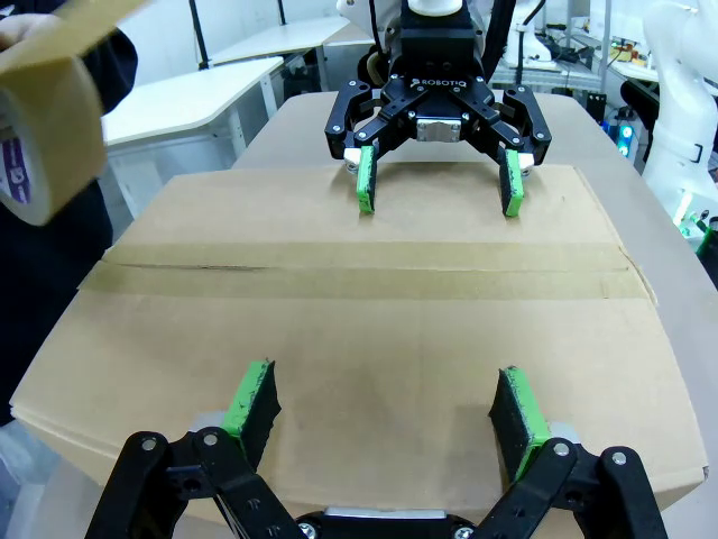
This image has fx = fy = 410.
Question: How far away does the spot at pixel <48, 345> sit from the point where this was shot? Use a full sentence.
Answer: The range from the camera to the spot at pixel <48, 345> is 189 mm.

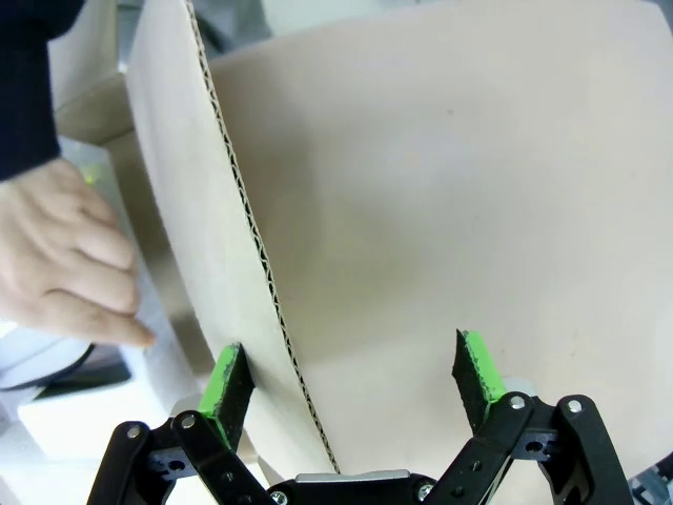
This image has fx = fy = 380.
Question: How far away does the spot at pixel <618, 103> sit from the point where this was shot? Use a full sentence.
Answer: The range from the camera to the spot at pixel <618, 103> is 266 mm.

